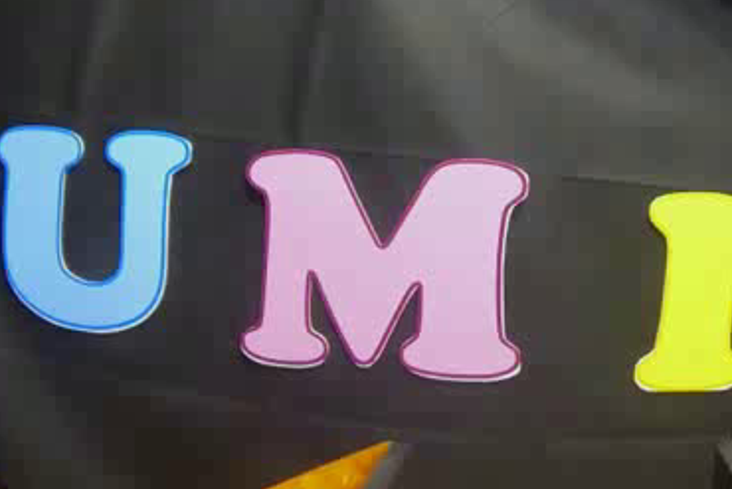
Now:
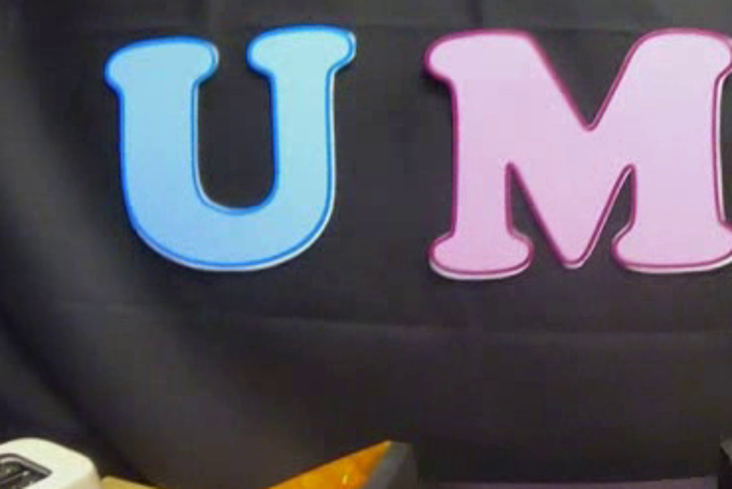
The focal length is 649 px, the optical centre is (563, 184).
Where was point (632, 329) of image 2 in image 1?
[420, 425]
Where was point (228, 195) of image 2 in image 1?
[83, 267]
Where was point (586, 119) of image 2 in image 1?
[380, 238]
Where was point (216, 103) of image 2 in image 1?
[79, 188]
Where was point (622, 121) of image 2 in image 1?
[412, 243]
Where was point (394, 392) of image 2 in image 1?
[213, 453]
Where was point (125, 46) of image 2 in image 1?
[13, 127]
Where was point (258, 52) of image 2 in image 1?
[114, 148]
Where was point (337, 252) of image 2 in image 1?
[168, 328]
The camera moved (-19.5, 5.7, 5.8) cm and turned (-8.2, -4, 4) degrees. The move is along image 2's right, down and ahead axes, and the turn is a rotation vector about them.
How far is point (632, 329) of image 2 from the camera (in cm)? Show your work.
Match in image 1: (420, 425)
Lens distortion: too large to triangulate
Estimated depth ≈ 73.9 cm
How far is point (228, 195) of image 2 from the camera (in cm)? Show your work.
Match in image 1: (83, 267)
Lens distortion: too large to triangulate
Estimated depth ≈ 68.7 cm
